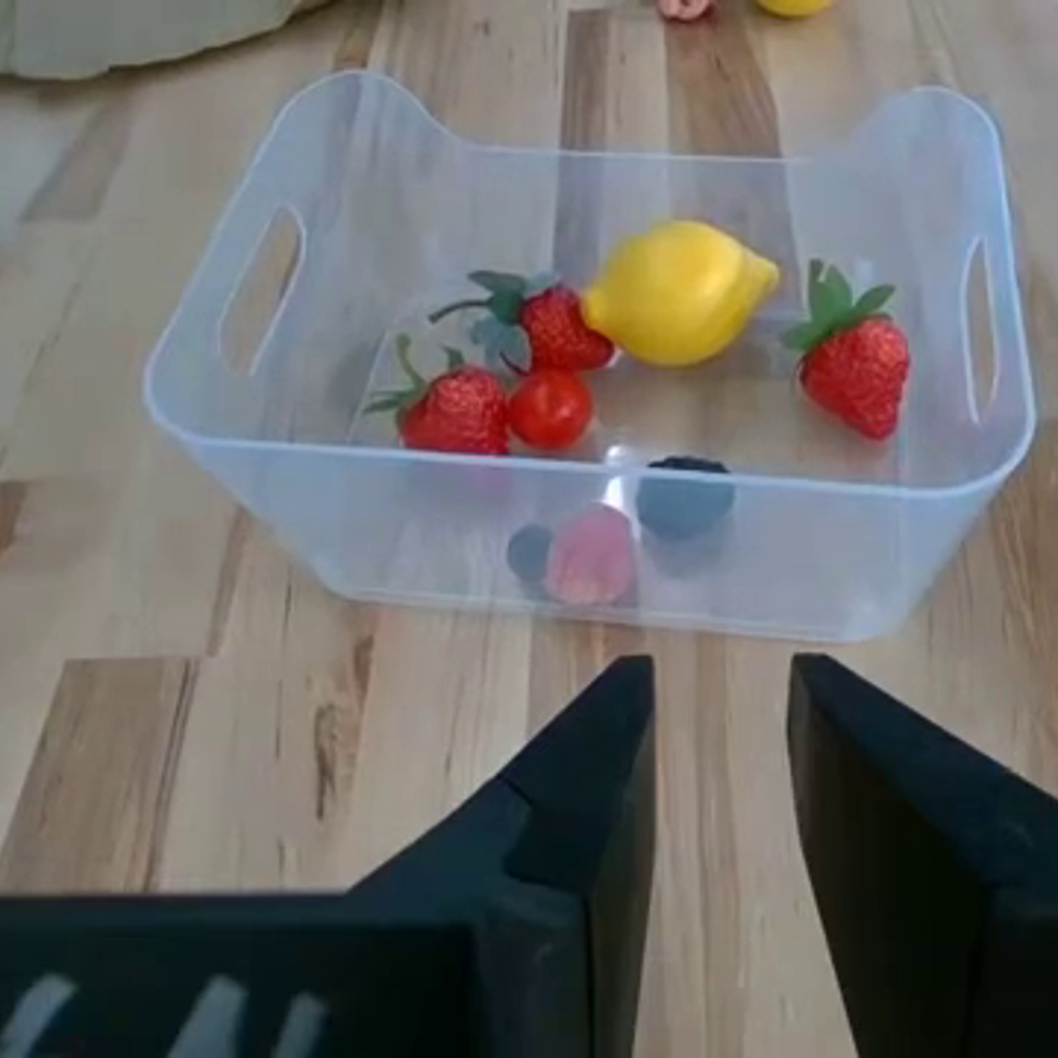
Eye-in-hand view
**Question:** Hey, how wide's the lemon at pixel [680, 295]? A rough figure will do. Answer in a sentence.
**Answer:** The width across the lemon at pixel [680, 295] works out to 0.05 metres.

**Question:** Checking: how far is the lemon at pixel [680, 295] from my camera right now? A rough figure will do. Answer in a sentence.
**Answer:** The lemon at pixel [680, 295] appears at a camera distance of 0.28 metres.

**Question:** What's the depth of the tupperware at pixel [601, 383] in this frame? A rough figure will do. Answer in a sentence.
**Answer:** The camera is separated from the tupperware at pixel [601, 383] by 0.31 metres.

